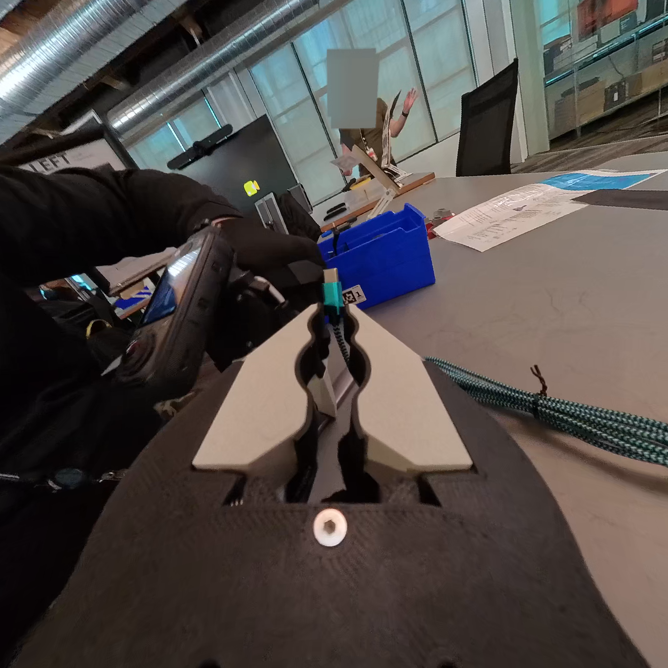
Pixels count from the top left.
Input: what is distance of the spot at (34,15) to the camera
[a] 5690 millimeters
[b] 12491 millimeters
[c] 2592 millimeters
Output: c
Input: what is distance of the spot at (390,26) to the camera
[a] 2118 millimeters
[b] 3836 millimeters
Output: b
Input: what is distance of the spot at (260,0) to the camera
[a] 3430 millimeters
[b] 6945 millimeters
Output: a
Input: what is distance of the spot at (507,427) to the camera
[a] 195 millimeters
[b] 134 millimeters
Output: a
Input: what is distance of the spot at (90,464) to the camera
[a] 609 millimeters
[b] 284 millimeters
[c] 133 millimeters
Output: b
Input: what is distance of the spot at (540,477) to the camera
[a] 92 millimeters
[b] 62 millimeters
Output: b
